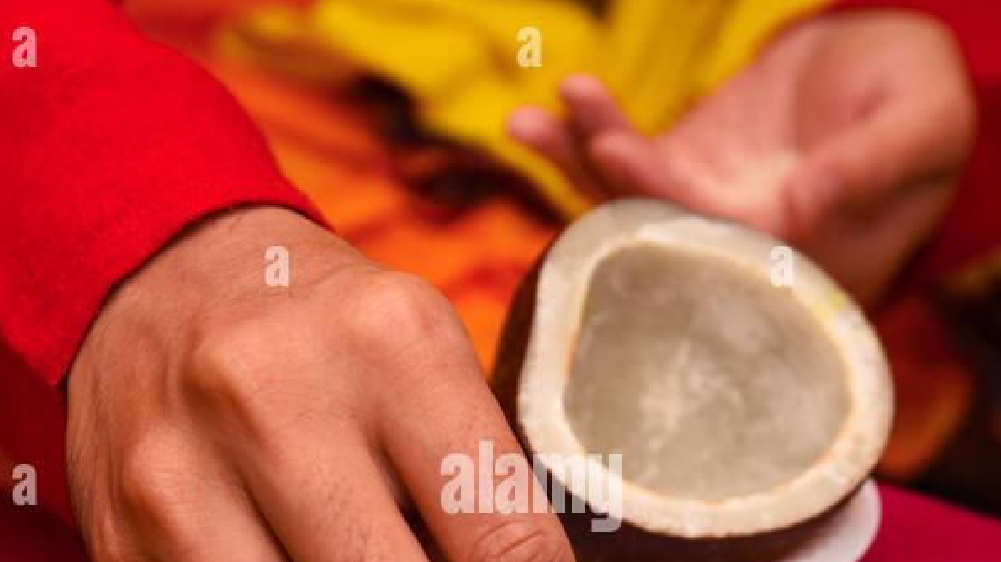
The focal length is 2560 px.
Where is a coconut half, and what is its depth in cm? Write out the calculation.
Position in the image: (688, 392)
Endpoints: (534, 266), (828, 510)
Span in pixels = sqrt((828 - 534)^2 + (510 - 266)^2) = 382 px
Real span: about 9.9 cm
Distance from the camera = focal length * real span / span in pixels = 2560 * 9.9 / 382 = 66.3 cm
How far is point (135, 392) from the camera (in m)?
0.537
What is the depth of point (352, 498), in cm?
50.8
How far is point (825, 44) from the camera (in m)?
0.783
